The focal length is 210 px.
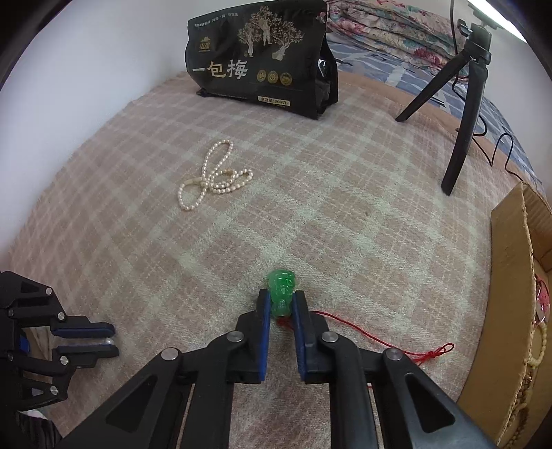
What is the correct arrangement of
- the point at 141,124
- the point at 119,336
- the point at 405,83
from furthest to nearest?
the point at 405,83
the point at 141,124
the point at 119,336

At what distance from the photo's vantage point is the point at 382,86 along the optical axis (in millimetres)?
283

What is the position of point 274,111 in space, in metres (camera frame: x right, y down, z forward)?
(-0.003, -0.161, 0.231)

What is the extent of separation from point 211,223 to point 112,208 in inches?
4.95

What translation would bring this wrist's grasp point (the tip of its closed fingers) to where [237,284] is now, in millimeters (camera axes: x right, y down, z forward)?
(-26, -9, 2)

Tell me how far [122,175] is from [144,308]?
170mm

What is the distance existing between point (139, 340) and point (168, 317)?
0.032m

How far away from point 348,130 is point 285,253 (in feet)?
0.539

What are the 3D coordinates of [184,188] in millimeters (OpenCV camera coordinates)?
(-83, -46, 175)

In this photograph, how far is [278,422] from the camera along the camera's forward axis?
0.088 m

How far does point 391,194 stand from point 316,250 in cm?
8.6

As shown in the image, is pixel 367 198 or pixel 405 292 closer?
pixel 405 292

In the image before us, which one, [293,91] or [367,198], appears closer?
[367,198]

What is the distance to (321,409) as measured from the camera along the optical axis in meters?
0.091

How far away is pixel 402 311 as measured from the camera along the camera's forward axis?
11.4 cm

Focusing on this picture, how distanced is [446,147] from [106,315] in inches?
16.44

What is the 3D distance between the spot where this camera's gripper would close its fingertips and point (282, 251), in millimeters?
31

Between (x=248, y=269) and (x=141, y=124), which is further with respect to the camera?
(x=141, y=124)

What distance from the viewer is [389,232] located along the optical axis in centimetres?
14.3

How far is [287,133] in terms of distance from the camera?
20.5cm

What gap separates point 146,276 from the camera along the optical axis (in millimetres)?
136

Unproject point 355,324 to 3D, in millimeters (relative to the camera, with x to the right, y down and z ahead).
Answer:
(47, 51, 114)

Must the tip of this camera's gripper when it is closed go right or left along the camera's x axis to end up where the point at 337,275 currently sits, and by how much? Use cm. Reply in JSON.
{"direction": "right", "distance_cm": 3.7}

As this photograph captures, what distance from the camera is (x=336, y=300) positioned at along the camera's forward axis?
12.2 cm

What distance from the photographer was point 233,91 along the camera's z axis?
24.3 centimetres

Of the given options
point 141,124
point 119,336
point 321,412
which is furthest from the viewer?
point 141,124

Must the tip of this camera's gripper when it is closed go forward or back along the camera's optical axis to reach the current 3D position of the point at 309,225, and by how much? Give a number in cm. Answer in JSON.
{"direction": "forward", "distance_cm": 1.9}
